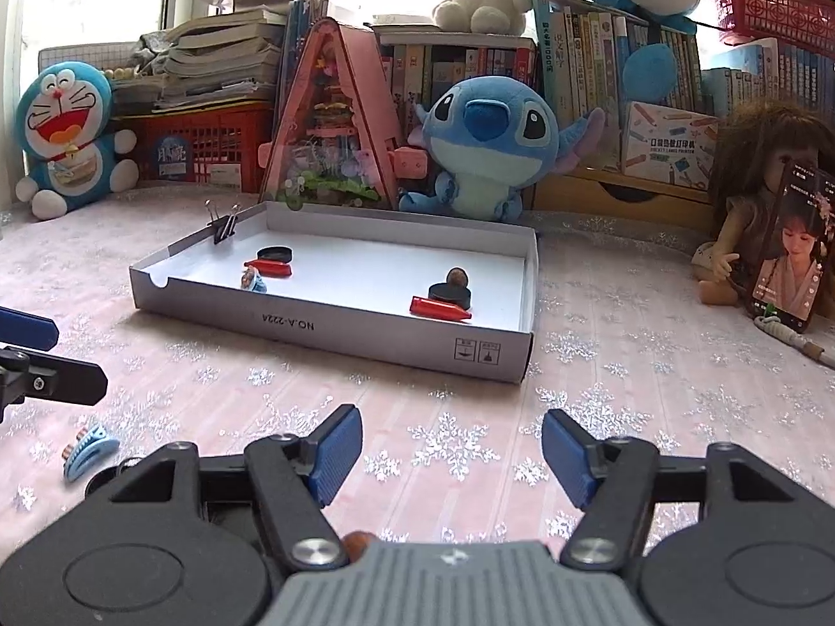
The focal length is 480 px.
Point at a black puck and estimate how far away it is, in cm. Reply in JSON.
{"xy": [446, 293], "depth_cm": 37.2}
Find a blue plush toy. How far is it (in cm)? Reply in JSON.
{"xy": [495, 140], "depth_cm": 46.6}
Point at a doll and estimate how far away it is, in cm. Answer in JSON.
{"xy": [768, 137], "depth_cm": 40.1}
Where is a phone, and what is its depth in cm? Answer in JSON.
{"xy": [807, 206], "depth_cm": 38.0}
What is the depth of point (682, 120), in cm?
51.9
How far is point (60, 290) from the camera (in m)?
0.332
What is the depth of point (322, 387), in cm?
26.7
